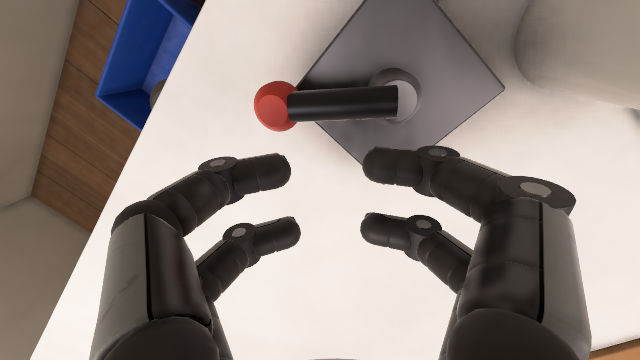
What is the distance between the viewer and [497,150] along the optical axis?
0.614 ft

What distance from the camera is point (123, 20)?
70.1 centimetres

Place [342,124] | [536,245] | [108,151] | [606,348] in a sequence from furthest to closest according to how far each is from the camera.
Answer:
[108,151] > [606,348] > [342,124] > [536,245]

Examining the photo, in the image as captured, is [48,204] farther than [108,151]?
Yes

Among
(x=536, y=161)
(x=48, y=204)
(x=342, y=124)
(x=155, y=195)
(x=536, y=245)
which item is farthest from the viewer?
(x=48, y=204)

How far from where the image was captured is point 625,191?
188 mm

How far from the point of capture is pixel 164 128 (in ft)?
0.719

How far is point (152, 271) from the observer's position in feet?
0.173

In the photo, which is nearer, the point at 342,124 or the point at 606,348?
the point at 342,124

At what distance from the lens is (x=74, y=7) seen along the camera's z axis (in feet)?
2.893

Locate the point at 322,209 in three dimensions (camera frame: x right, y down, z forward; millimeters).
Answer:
(2, 28, 235)

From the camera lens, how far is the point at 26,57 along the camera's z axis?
0.868 m

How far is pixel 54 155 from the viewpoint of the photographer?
1229mm

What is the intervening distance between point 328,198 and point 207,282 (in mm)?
142

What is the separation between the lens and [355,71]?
144 mm

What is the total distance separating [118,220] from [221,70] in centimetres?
15.1

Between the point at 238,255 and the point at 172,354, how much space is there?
73mm

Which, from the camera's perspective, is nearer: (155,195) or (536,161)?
(155,195)

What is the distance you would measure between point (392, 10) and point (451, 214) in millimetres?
168

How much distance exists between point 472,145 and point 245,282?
0.281 meters

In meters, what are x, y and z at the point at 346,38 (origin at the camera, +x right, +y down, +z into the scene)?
(0.015, -0.078, 0.137)

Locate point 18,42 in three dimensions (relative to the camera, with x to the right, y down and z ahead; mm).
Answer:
(-997, -455, 816)

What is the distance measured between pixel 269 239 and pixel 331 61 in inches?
4.14
